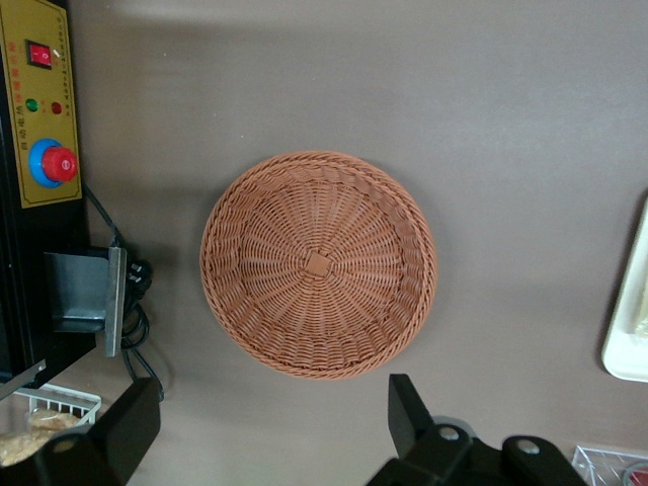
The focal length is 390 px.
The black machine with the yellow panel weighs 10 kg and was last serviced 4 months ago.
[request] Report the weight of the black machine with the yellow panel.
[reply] The black machine weighs 10 kg.
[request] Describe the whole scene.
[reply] A round woven basket sits in the middle of a plain grey surface, seen from above. A black machine with a yellow control panel and a coiled black cable is on the left, and part of a white tray shows at the right edge. Black gripper parts reach in from the bottom, near a white slatted container holding packaged items and a clear container.
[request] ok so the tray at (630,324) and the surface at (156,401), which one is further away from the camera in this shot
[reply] The tray at (630,324)
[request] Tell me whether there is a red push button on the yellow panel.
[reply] Yes, there is.
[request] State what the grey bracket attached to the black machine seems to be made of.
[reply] Metal
